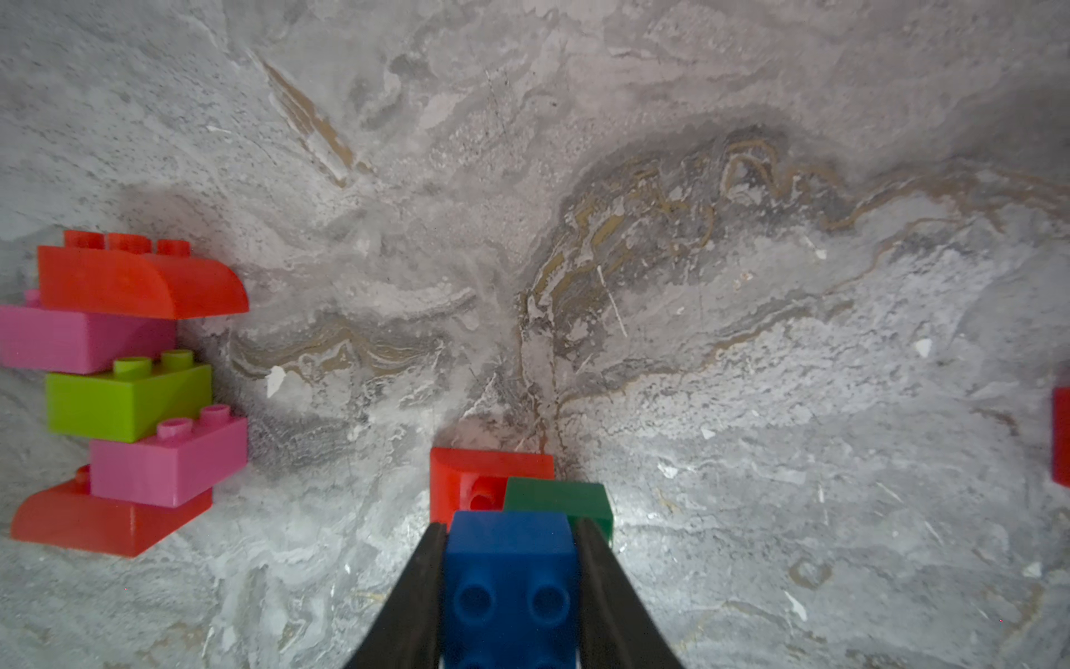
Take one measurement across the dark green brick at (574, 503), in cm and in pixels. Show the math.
Physical size: about 3.3 cm
Edges: (507, 483), (612, 514)
Apparent size = sqrt((612 - 507)^2 + (514 - 483)^2) = 109 px
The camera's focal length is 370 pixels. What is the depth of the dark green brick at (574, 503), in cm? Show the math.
Depth = focal length * physical size / apparent size = 370 * 3.3 / 109 = 11.2 cm
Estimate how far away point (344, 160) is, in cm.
14.2
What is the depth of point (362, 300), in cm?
14.6
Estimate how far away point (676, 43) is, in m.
0.13
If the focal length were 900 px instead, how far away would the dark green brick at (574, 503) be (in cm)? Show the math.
Depth = focal length * physical size / apparent size = 900 * 3.3 / 109 = 27.2 cm
